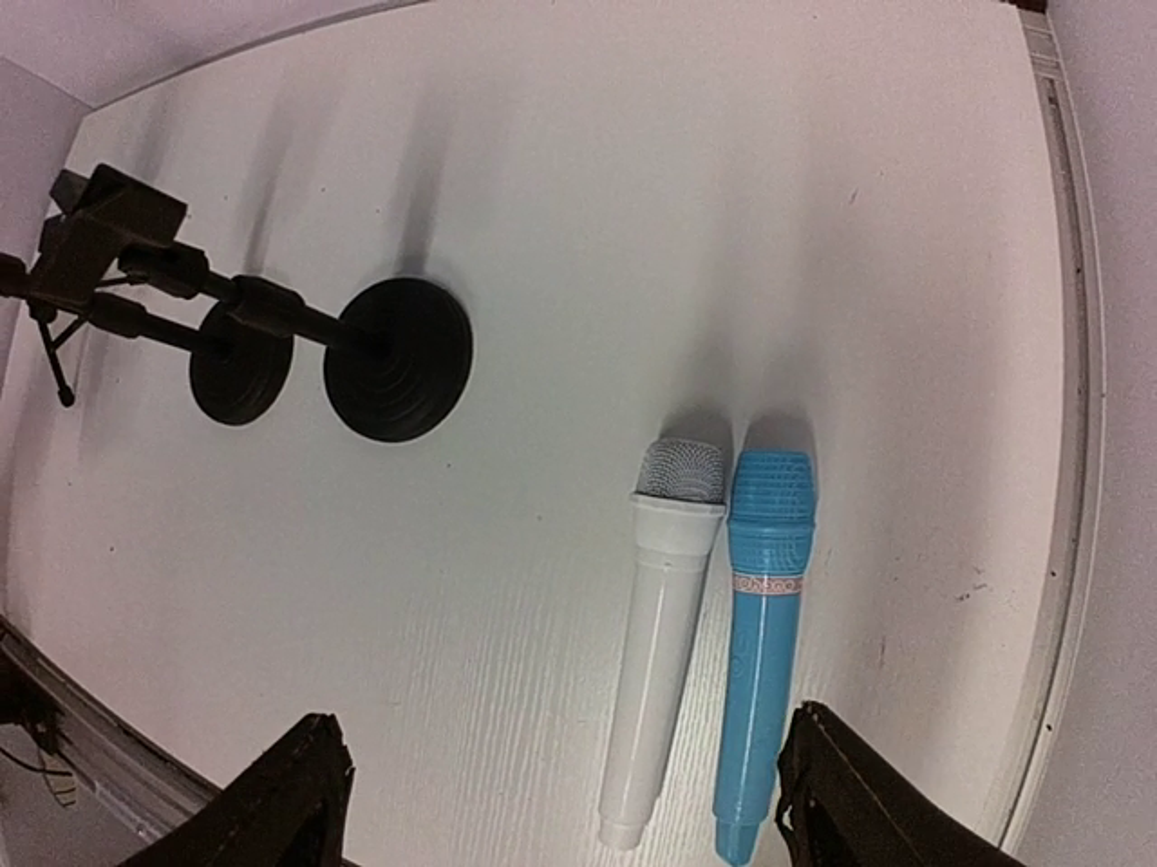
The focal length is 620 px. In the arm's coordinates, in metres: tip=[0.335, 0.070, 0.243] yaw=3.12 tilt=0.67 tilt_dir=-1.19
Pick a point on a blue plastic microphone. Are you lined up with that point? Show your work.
Blue plastic microphone: at (772, 492)
Spot straight below the gripper: (690, 596)
Gap right in the picture ≈ 0.042 m
Gap up in the picture ≈ 0.051 m
Picture right, in the arm's axes = (cos(yaw), sin(yaw)) = (cos(3.12), sin(3.12)) = (-1.000, 0.022)
Picture up, in the arm's axes = (-sin(yaw), cos(yaw)) = (-0.022, -1.000)
Move = gap right * picture right + gap up * picture up = 0.042 * (-1.000, 0.022) + 0.051 * (-0.022, -1.000) = (-0.043, -0.050) m
Goal = tip + move = (0.335, 0.070) + (-0.043, -0.050) = (0.292, 0.020) m
Distance to move = sqrt((-0.043)^2 + (-0.050)^2) = 0.066 m
Lined up (within 0.02 m)? 0.066 >= 0.02, so no
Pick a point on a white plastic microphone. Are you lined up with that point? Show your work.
White plastic microphone: at (677, 501)
Spot straight below the gripper: (690, 596)
Gap right in the picture ≈ -0.004 m
Gap up in the picture ≈ 0.048 m
Picture right, in the arm's axes = (cos(yaw), sin(yaw)) = (cos(3.12), sin(3.12)) = (-1.000, 0.022)
Picture up, in the arm's axes = (-sin(yaw), cos(yaw)) = (-0.022, -1.000)
Move = gap right * picture right + gap up * picture up = -0.004 * (-1.000, 0.022) + 0.048 * (-0.022, -1.000) = (0.003, -0.048) m
Goal = tip + move = (0.335, 0.070) + (0.003, -0.048) = (0.338, 0.022) m
Distance to move = sqrt(0.003^2 + (-0.048)^2) = 0.048 m
Lined up (within 0.02 m)? 0.048 >= 0.02, so no
